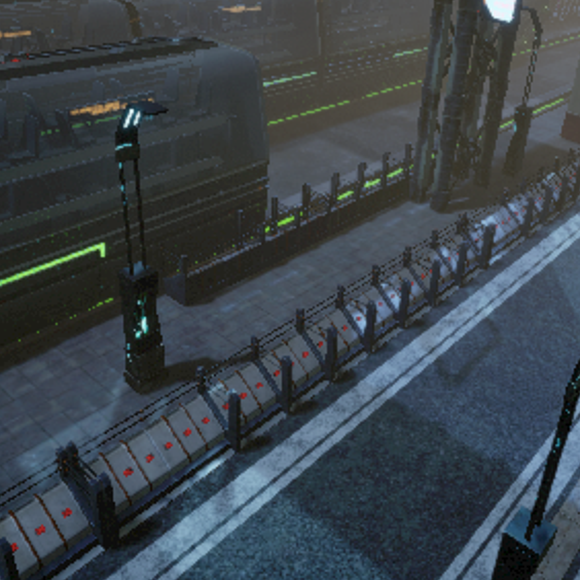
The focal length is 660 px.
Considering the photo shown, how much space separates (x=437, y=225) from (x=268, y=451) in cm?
958

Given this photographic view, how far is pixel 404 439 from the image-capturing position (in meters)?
12.1

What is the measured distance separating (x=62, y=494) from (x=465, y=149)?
1571cm

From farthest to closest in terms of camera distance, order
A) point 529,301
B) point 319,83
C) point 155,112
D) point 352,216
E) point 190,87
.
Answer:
point 319,83, point 190,87, point 352,216, point 529,301, point 155,112

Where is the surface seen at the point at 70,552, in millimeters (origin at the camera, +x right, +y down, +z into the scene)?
(-2949, 3577, 10268)

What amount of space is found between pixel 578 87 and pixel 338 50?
1025 cm

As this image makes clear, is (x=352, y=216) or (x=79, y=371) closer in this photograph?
(x=79, y=371)

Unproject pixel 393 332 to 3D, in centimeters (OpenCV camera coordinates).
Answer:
(237, 87, 1463)

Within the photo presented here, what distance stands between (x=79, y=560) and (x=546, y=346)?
9808 millimetres

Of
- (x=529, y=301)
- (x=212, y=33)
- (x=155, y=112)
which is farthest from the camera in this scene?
(x=212, y=33)

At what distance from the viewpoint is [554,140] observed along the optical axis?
82.6ft

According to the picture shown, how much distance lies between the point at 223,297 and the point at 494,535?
799cm

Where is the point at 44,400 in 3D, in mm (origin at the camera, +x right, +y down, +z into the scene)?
(-4302, 1873, 12997)

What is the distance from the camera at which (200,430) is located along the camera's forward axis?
1172cm

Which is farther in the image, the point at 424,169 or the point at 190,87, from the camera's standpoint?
the point at 190,87

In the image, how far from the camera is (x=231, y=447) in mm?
11923

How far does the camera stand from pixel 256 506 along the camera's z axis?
1101 centimetres

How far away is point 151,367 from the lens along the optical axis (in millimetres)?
12983

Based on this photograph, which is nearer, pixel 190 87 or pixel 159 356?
pixel 159 356

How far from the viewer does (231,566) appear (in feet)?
33.4

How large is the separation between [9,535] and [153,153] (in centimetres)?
1022

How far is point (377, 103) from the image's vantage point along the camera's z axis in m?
31.4

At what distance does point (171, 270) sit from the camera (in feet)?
54.3
